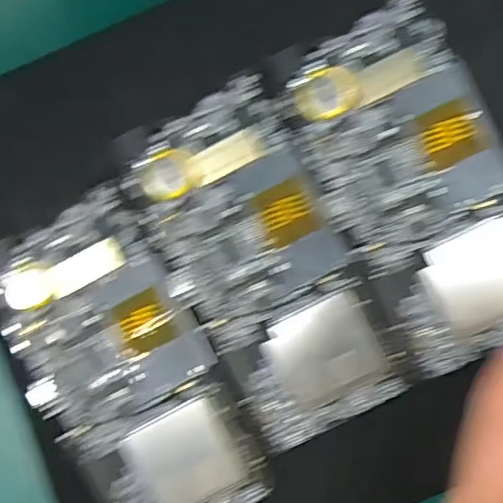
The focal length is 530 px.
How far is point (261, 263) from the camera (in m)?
0.226
